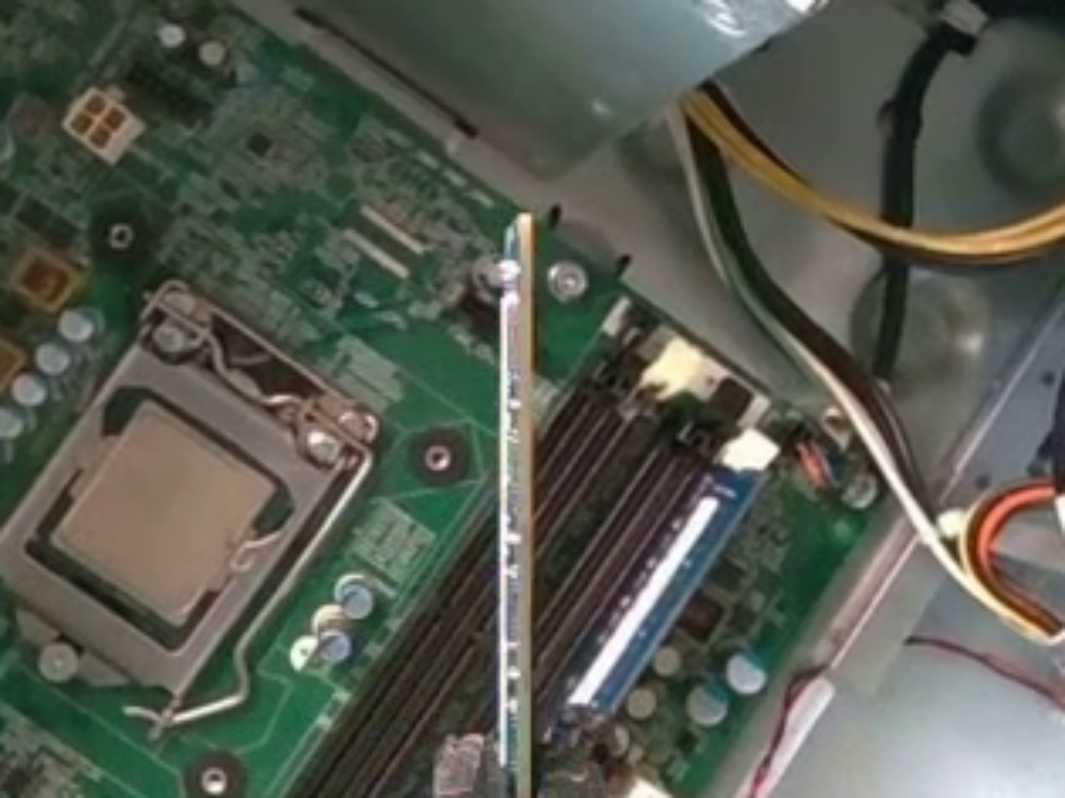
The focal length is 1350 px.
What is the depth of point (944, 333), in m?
0.287
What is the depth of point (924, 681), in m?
0.286
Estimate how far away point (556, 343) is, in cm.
26.8
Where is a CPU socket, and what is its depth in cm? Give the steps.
Location: (211, 471)
Edges: (82, 659), (281, 356)
Apparent size = √((281 - 82)² + (659 - 356)²) = 363 px
Real size ≈ 6.8 cm
Depth = focal length × real size / apparent size = 1350 × 6.8 / 363 = 25.3 cm
